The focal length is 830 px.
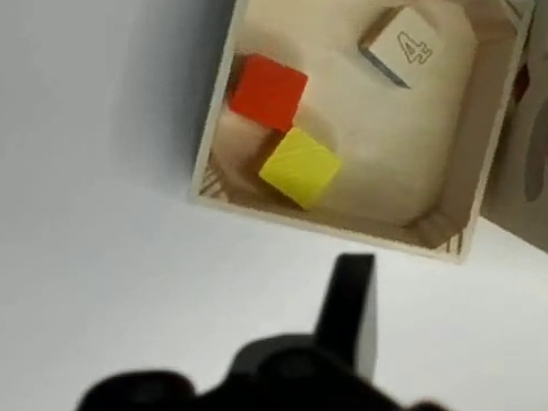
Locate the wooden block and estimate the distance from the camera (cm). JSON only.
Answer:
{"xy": [403, 45], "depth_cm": 40.6}

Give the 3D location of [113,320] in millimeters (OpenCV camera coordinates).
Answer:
(-80, 59, 454)

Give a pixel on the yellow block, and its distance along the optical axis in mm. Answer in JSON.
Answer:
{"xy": [300, 168], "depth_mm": 415}

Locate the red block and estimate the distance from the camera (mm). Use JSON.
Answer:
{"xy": [270, 92], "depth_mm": 407}

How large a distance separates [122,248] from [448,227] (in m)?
0.17

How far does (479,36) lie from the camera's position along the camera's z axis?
1.412ft

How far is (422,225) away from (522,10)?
0.413ft

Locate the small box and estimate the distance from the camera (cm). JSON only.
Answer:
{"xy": [385, 153], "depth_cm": 44.4}

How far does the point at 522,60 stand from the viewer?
392mm

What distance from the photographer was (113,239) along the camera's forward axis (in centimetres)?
44.8

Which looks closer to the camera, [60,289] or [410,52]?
[410,52]

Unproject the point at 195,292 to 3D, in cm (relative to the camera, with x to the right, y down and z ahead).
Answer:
(-4.0, 4.6, 45.5)

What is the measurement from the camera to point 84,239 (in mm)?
447

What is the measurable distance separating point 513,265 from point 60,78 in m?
0.26

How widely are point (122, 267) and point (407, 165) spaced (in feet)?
0.51

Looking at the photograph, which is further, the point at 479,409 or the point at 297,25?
the point at 479,409

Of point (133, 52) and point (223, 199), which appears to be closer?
point (223, 199)

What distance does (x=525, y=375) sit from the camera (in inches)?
18.68

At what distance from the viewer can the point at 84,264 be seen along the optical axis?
1.473ft

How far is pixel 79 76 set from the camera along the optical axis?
0.43 meters

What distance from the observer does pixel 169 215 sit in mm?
448
